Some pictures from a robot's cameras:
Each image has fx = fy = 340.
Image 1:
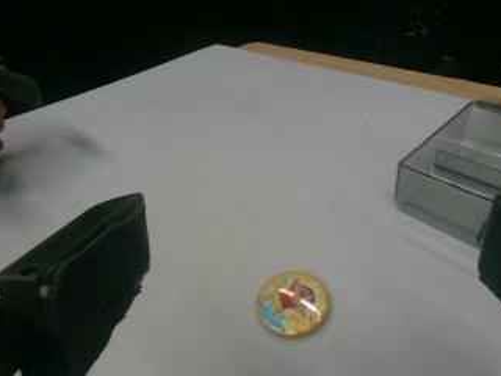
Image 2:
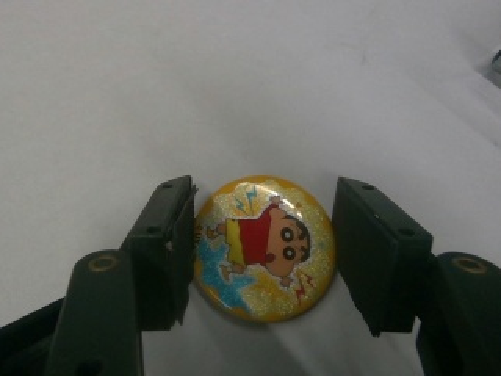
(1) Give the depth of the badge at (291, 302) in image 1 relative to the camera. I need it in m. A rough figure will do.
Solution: 0.20 m
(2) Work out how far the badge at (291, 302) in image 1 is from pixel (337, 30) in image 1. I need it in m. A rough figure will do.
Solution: 1.59 m
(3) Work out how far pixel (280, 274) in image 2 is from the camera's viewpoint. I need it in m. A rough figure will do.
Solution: 0.09 m
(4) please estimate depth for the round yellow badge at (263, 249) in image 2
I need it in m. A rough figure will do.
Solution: 0.09 m
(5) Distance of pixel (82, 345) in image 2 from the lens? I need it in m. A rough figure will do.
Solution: 0.05 m
